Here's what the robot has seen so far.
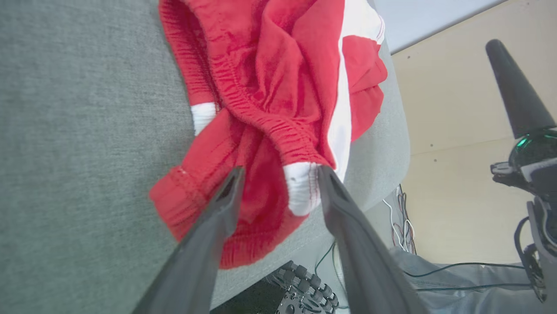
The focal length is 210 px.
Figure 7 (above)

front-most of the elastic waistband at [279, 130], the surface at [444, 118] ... elastic waistband at [279, 130]
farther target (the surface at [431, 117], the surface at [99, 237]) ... surface at [431, 117]
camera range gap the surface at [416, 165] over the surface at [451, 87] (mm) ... 162
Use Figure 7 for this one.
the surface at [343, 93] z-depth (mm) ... 134
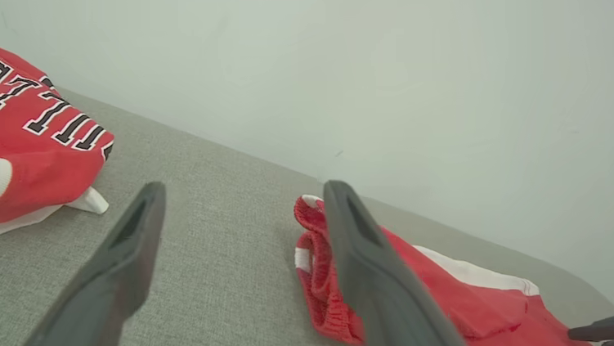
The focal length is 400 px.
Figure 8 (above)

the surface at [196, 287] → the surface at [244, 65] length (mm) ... 462
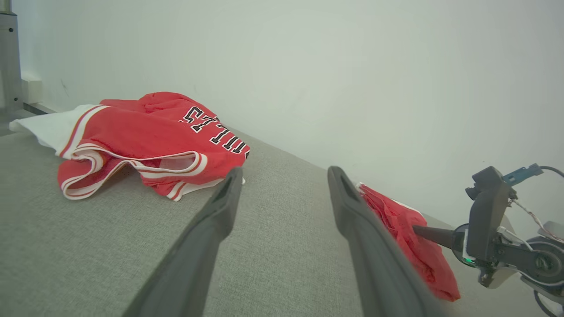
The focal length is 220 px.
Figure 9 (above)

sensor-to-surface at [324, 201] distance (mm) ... 393
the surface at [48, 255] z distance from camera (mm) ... 178
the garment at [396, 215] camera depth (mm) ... 359
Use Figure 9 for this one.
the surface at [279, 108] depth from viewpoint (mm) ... 684
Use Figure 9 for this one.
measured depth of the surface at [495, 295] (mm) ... 363
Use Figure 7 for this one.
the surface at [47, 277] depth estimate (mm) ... 82
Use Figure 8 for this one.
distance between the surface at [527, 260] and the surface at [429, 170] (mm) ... 213
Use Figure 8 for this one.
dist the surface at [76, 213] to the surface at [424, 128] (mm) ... 614
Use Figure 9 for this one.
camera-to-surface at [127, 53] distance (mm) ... 669
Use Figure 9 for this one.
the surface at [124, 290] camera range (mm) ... 179
